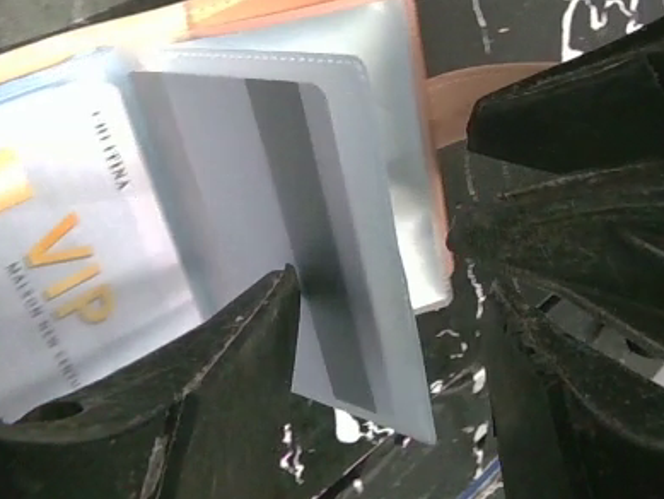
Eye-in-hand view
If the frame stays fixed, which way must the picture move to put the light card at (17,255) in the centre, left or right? right
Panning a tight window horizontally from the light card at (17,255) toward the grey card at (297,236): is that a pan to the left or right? right
